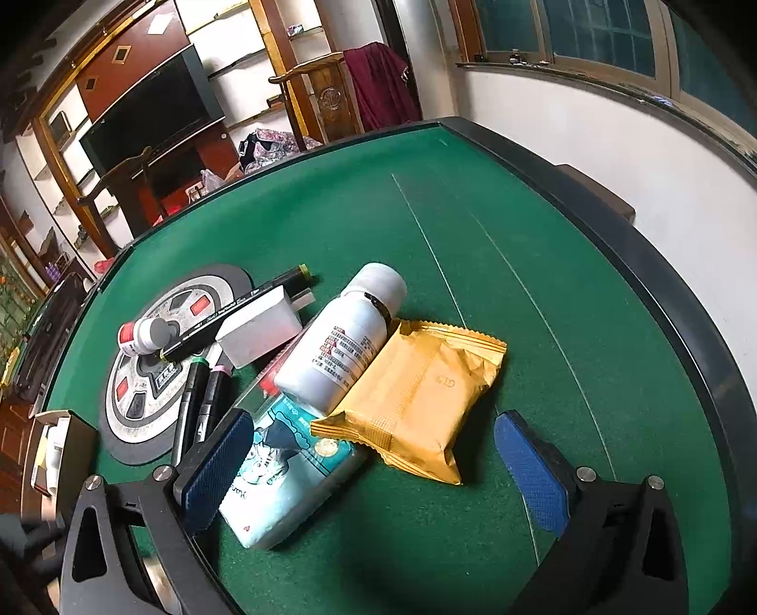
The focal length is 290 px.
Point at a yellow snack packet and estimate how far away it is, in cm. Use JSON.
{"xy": [408, 406], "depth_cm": 11.4}
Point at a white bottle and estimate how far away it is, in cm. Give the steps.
Pixel: (348, 334)
Endpoints: (317, 316), (374, 357)
Size in the image = sqrt((374 - 317)**2 + (357 - 316)**2) = 70 px
Physical size ~ 3.4 cm
Distance from the camera = focal length * physical size / size in the image = 290 * 3.4 / 70 = 14.1 cm
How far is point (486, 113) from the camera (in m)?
1.28
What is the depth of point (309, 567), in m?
0.10
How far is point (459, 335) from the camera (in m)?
0.15
